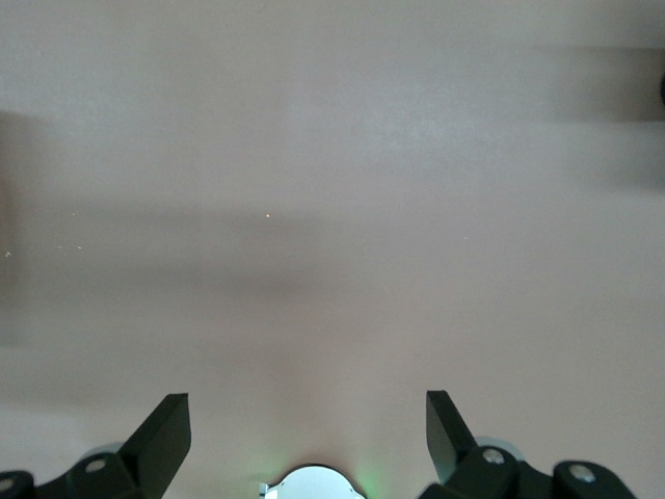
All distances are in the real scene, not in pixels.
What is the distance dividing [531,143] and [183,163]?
52.9 centimetres

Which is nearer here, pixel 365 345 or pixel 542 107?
pixel 542 107

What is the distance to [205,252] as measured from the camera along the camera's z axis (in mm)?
651

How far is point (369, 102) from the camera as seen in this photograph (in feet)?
1.940

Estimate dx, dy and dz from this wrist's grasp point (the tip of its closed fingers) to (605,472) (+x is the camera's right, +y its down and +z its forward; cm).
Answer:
(7.4, -0.8, -7.1)

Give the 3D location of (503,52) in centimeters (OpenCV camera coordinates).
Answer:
(24.1, -28.4, 57.0)

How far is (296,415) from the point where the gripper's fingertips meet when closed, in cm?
60.1

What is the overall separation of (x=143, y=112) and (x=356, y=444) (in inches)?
25.99

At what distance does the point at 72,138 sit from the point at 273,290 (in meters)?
0.391

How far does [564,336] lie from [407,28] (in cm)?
54.6

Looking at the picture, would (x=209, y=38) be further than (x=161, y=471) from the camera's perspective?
Yes

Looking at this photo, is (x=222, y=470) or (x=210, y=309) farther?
(x=222, y=470)

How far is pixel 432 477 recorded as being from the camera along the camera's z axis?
0.737 m

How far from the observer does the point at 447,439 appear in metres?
0.120

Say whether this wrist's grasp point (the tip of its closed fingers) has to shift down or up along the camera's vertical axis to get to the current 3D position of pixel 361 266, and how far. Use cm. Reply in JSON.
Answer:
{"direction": "up", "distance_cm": 3.5}

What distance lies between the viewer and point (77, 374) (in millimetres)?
711

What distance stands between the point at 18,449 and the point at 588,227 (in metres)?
1.081

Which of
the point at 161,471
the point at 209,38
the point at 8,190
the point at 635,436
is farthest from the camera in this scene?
the point at 635,436

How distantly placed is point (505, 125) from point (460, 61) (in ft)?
0.371

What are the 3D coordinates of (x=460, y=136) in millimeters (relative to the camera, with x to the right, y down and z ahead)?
(188, -171, 598)

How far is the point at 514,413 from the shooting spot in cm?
70.1

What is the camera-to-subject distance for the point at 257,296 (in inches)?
26.22

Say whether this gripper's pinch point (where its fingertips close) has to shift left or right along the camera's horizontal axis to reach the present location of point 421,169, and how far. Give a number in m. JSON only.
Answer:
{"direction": "right", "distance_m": 0.142}

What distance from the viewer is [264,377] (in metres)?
0.700

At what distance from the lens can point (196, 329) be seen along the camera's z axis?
0.683 m

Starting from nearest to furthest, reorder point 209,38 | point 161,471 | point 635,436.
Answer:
point 161,471, point 209,38, point 635,436

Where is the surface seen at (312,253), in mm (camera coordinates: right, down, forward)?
(-36, 3, 646)
